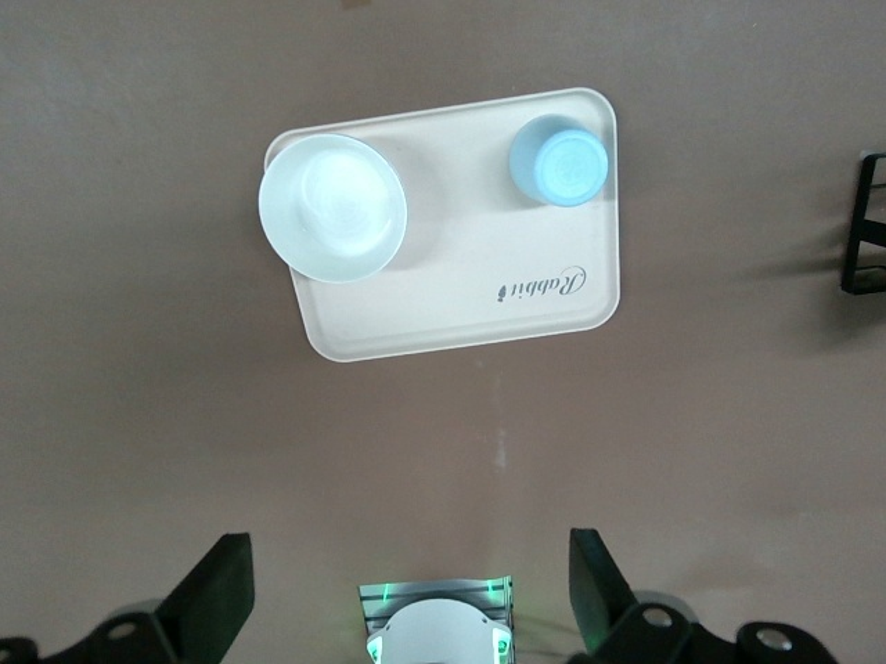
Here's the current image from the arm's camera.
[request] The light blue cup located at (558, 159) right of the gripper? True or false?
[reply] True
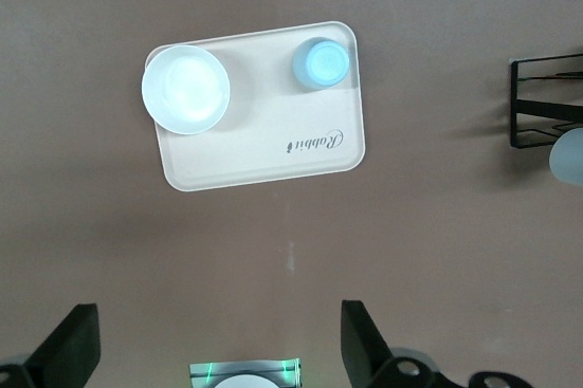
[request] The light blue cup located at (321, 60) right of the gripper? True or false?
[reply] True
